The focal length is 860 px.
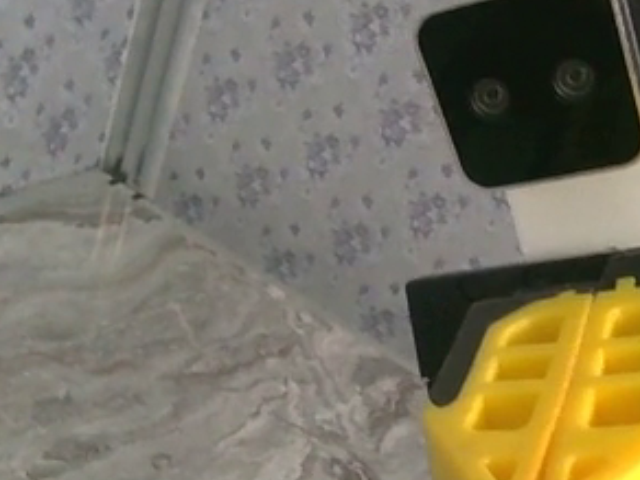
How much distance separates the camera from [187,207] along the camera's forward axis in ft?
3.01

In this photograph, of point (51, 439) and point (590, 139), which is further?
point (51, 439)

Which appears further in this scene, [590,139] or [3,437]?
[3,437]

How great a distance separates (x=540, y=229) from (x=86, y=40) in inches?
26.56

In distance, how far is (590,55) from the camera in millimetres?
168

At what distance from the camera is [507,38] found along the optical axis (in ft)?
0.56

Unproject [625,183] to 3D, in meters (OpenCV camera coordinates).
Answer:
(0.067, -0.013, 0.182)

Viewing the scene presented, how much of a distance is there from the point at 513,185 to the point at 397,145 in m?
0.60

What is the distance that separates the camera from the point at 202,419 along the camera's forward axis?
2.013 feet

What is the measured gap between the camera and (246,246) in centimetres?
89.3

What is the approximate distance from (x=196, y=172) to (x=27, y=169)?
0.517 feet

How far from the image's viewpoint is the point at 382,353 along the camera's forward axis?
0.74m

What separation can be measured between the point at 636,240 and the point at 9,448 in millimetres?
457

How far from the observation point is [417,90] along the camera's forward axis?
2.466ft

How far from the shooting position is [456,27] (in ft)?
0.57

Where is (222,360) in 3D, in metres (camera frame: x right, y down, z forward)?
(-0.072, 0.092, 0.674)

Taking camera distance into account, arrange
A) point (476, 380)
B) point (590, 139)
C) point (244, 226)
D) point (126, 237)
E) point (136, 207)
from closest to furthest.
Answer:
point (476, 380) < point (590, 139) < point (126, 237) < point (136, 207) < point (244, 226)

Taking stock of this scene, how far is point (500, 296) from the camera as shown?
188 mm

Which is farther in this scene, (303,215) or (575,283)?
(303,215)

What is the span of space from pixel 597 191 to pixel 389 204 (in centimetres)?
61.3

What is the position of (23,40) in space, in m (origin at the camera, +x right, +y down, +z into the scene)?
(-0.234, -0.160, 0.736)

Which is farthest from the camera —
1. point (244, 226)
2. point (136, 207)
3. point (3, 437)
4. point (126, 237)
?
point (244, 226)

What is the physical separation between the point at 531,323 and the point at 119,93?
2.499ft
